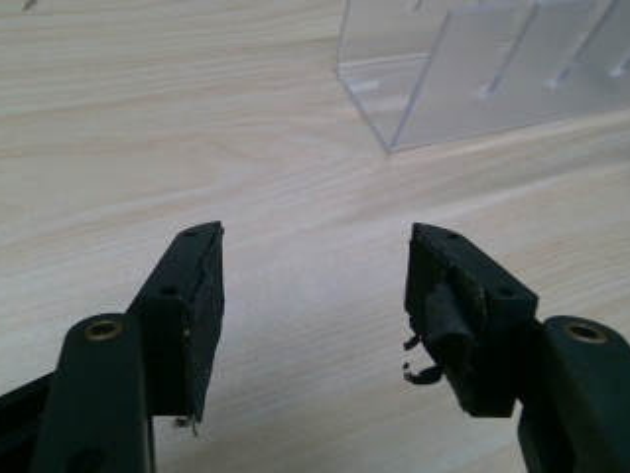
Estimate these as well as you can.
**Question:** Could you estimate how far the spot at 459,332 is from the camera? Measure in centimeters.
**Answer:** The depth is 8.0 centimeters.

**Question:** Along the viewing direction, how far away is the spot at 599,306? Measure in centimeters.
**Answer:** Roughly 17.0 centimeters from the viewpoint.

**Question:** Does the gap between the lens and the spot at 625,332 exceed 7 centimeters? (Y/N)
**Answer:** Y

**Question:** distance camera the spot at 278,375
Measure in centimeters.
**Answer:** 13.4 centimeters, roughly.

